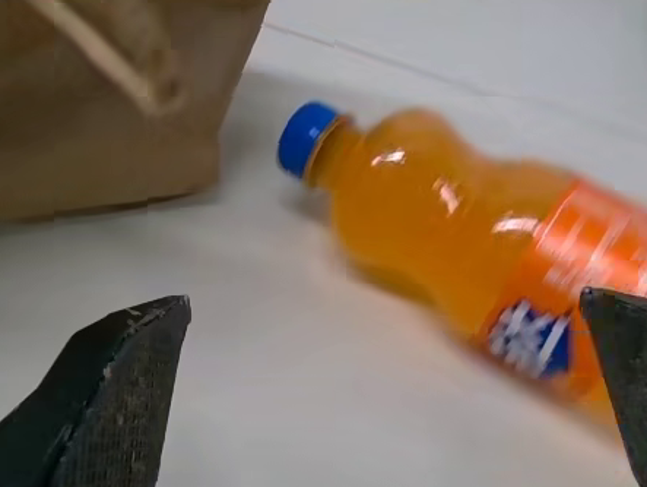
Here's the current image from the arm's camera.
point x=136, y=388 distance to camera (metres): 0.078
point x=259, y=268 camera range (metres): 0.209
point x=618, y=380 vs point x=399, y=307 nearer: point x=618, y=380
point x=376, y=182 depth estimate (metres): 0.196
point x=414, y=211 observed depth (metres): 0.191
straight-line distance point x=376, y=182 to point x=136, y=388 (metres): 0.132
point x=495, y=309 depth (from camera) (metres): 0.178
